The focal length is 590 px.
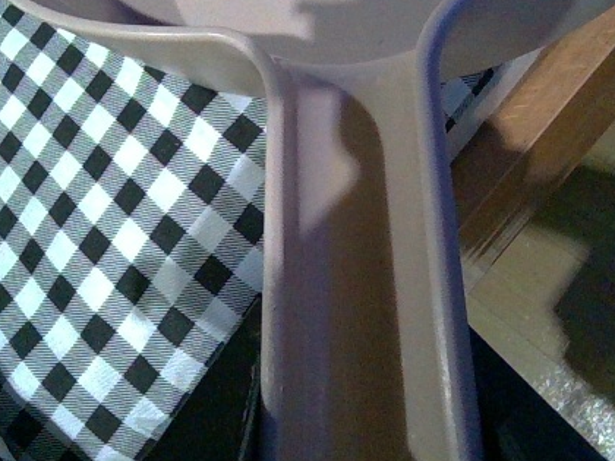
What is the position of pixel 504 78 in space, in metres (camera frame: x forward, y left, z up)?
(0.190, -0.065, 0.050)

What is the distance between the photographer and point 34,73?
0.717 feet

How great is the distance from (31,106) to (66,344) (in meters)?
0.091

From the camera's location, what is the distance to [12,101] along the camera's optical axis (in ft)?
0.724

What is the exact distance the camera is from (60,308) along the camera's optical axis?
0.646 ft

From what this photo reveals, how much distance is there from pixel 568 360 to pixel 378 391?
563 mm

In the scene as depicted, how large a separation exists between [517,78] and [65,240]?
16.2 centimetres

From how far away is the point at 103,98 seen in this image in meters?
0.204

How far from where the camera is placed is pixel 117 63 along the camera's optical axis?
205mm

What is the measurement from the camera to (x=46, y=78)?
0.709ft

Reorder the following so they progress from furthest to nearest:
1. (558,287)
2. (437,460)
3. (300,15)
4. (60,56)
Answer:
(558,287)
(60,56)
(300,15)
(437,460)

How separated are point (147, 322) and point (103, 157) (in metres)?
0.059

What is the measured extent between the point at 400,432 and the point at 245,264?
0.341ft

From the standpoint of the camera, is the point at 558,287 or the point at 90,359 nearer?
the point at 90,359

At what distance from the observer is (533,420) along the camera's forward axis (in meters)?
0.076

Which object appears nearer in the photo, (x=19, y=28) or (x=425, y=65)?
(x=425, y=65)

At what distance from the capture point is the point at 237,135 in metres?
0.183

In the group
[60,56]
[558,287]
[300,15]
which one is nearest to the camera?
[300,15]

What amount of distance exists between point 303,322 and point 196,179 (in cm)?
11.0

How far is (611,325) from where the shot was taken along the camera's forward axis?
57.3 cm

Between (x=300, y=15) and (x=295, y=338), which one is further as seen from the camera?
(x=300, y=15)

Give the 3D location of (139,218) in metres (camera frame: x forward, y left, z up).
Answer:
(0.191, 0.055, 0.004)

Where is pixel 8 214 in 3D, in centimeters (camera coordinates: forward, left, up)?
(21.2, 11.0, 0.6)
